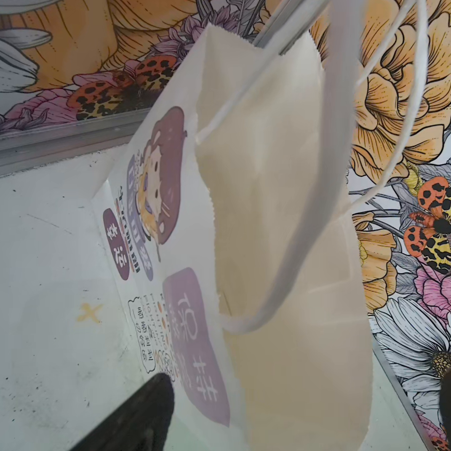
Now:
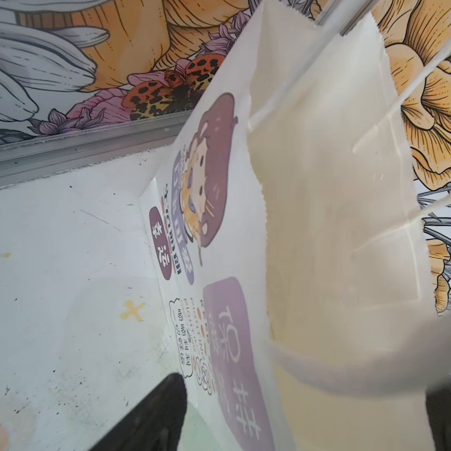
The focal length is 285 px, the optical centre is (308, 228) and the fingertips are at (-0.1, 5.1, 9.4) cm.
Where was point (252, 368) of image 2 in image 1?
[207, 341]
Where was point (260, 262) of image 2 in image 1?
[210, 253]
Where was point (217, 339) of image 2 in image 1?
[177, 325]
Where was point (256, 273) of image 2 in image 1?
[206, 262]
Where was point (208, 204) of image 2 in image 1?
[163, 205]
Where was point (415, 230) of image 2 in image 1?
[347, 223]
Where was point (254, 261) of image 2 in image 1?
[205, 253]
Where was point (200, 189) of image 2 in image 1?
[156, 192]
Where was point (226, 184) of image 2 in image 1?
[179, 188]
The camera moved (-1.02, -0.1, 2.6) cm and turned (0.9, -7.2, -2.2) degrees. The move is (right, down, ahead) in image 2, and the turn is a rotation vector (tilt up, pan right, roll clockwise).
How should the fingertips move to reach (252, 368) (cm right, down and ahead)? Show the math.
Same point in image 1: (207, 341)
Lens distortion: small
With the camera's turn undone = (207, 341) rotated by (-0.9, 7.2, 2.2) degrees = (241, 339)
Disparity in y = 339 - 368 = -29 px
Pixels from centre = 339 - 228 = 111 px
Depth = (focal length * move down - pixels from centre * move ahead) / disparity = (285 * (-0.1) - 111 * 2.6) / (-29) = (-28.5 - 288.6) / (-29) = -317.1 / (-29) = 10.9 cm
Right of the camera ≈ -2.2 cm
Down from the camera ≈ 5.1 cm
Offset = (right, down, depth) - fingertips = (-2.2, 5.1, 10.9) - (-0.1, 5.1, 9.4) = (-2.1, 0.0, 1.5) cm
Between the fingers? maybe
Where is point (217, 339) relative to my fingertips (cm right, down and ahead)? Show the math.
Same point in image 1: (177, 325)
Lens distortion: small
With the camera's turn undone = (177, 325) rotated by (-0.9, 7.2, 2.2) degrees = (214, 321)
Disparity in y = 321 - 339 = -18 px
Pixels from centre = 321 - 228 = 93 px
Depth = (focal length * move down - pixels from centre * move ahead) / disparity = (285 * (-0.1) - 93 * 2.6) / (-18) = (-28.5 - 241.8) / (-18) = -270.3 / (-18) = 15.0 cm
Right of the camera ≈ -4.8 cm
Down from the camera ≈ 5.5 cm
Offset = (right, down, depth) - fingertips = (-4.8, 5.5, 15.0) - (-0.1, 5.1, 9.4) = (-4.7, 0.4, 5.6) cm
Between the fingers? no
